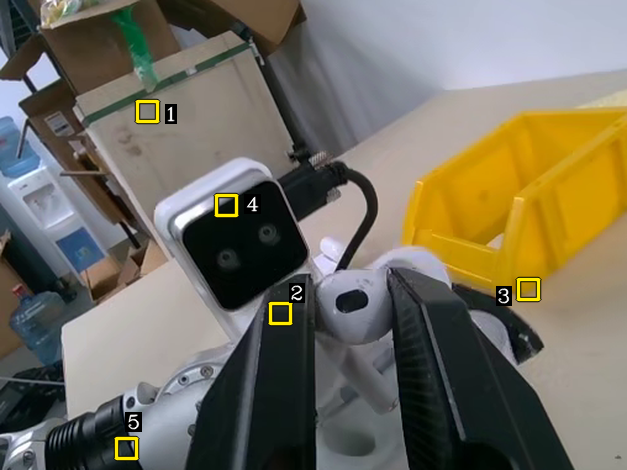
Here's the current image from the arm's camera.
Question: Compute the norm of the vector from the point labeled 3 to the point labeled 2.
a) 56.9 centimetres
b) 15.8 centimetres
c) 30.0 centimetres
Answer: c

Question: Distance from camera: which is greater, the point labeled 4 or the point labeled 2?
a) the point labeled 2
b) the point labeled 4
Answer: b

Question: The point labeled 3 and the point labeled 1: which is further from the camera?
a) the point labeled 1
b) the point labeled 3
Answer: a

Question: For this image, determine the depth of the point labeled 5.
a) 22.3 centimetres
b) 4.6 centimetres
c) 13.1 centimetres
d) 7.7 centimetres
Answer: a

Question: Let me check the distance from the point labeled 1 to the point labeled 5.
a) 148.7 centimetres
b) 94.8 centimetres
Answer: b

